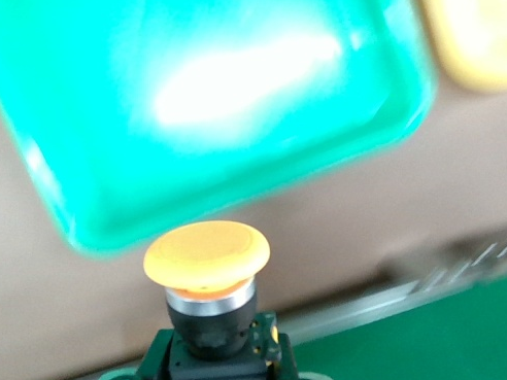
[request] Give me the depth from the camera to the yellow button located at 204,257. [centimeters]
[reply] ~12.4 cm
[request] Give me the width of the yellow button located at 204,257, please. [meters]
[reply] ~0.039 m
